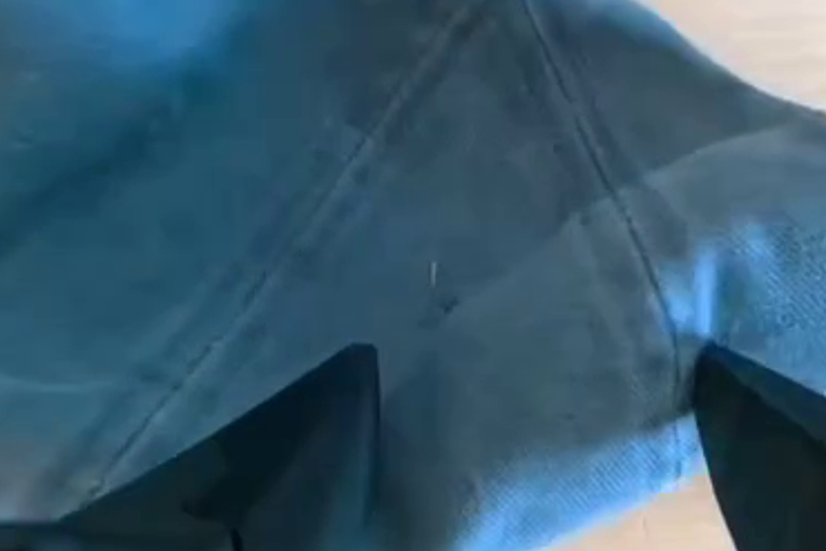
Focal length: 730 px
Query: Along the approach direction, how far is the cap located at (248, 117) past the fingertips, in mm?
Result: 44 mm
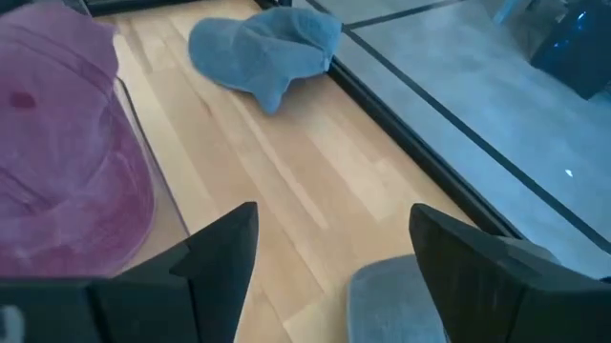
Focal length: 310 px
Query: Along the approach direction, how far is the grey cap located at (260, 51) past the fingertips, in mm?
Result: 303 mm
